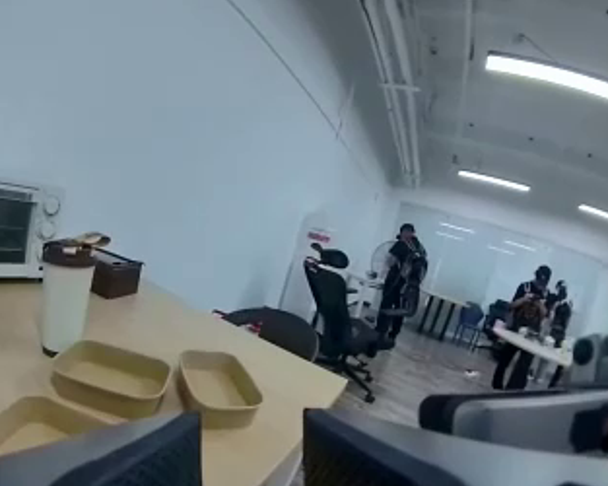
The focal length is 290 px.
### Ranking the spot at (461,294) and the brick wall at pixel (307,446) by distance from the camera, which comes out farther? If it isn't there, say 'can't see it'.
can't see it

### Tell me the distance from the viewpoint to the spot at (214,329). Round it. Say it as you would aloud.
Seventy-two centimetres

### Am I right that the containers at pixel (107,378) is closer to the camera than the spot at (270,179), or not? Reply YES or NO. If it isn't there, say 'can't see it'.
YES

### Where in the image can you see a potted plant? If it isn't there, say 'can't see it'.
can't see it

